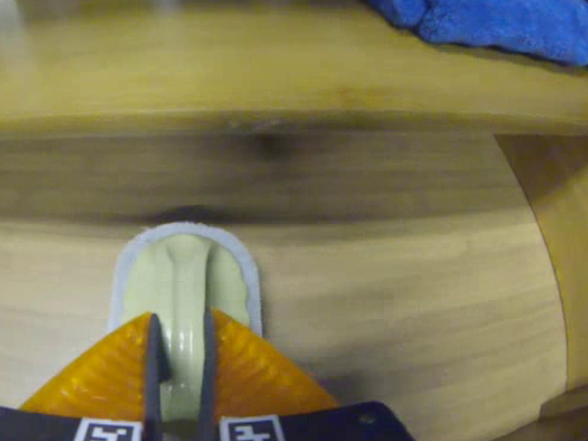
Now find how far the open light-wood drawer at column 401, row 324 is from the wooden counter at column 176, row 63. 19.9 centimetres
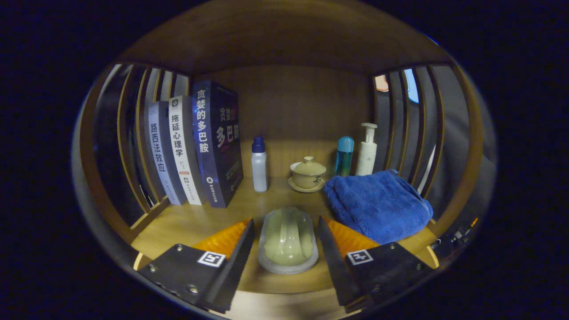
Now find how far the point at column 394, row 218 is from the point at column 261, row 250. 18.1 centimetres
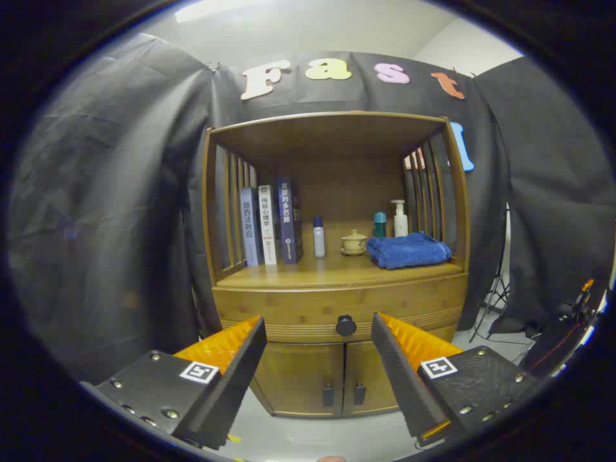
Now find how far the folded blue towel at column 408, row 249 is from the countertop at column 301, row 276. 24.2 centimetres
